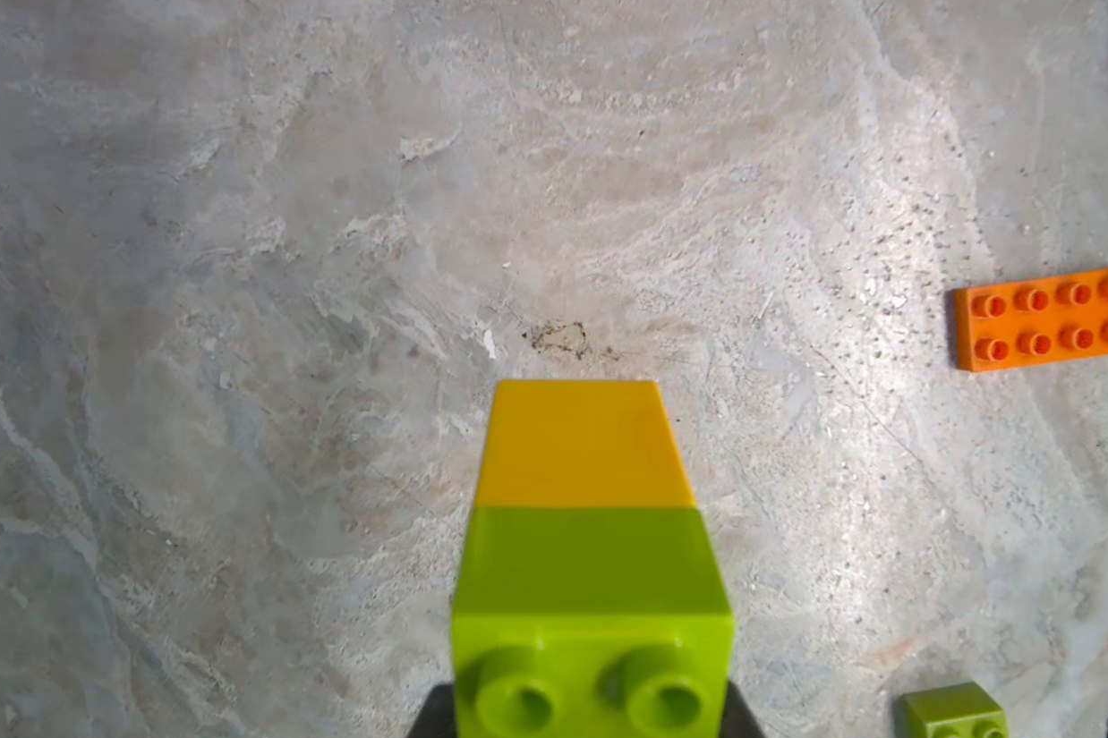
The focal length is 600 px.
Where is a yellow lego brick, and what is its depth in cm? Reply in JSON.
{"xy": [579, 436], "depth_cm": 9.8}
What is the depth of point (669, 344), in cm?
25.1
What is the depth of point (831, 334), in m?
0.25
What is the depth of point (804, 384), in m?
0.25
